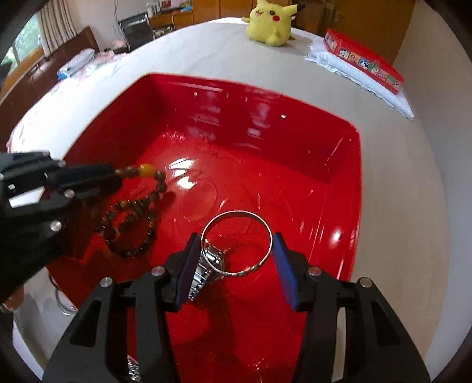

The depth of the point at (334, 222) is 12.9 centimeters.
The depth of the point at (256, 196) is 17.3 centimeters.
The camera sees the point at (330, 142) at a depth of 15.8 centimeters.
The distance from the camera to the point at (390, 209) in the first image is 17.0 centimeters.
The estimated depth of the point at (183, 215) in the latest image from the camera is 16.3 centimeters.
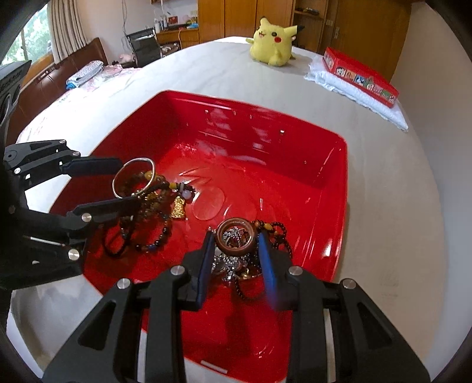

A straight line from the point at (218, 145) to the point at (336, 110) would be 27.5 centimeters long.
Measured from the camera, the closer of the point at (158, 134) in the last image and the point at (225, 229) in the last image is the point at (225, 229) in the last image.
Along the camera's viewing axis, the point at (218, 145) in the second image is 23.9 centimeters out.
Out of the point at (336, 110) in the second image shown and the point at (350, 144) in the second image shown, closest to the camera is the point at (350, 144) in the second image shown.
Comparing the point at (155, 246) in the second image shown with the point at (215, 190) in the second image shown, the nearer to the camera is the point at (155, 246) in the second image shown.
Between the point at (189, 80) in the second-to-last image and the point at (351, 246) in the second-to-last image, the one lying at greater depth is the point at (189, 80) in the second-to-last image.
